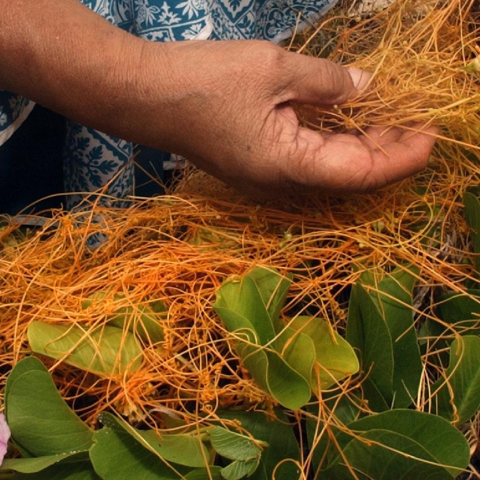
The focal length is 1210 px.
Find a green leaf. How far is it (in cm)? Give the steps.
Position in the image: (394, 451)
Endpoints: (322, 462), (467, 443)
Apparent size = √((467 − 322)² + (462 − 443)²) = 146 px
Actual size ≈ 6.1 cm
Distance = focal length × actual size / apparent size = 1210 × 6.1 / 146 = 50.6 cm
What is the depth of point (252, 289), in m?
0.570
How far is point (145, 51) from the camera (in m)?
0.602
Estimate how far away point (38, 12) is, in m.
0.592
